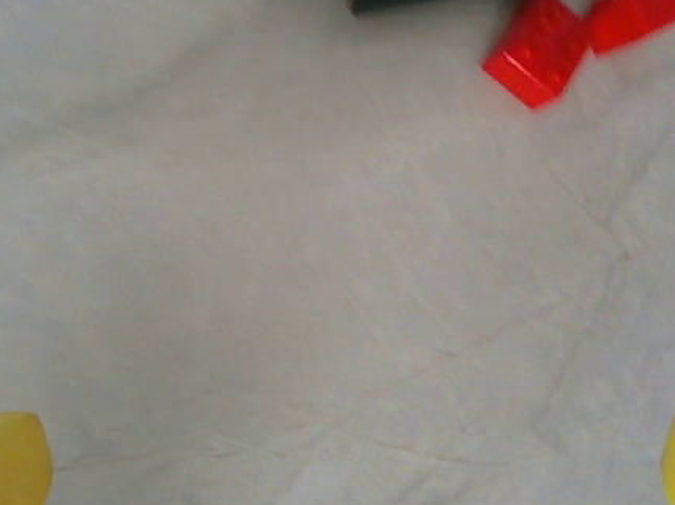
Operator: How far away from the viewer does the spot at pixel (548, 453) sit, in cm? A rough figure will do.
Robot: 26
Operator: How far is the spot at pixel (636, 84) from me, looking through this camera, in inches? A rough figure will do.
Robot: 11
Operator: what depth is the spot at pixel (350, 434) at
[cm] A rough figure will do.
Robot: 24
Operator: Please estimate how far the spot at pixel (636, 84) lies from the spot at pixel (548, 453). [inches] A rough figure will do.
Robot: 7
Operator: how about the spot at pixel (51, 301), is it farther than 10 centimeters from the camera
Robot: yep
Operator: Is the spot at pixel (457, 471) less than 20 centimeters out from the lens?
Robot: nope
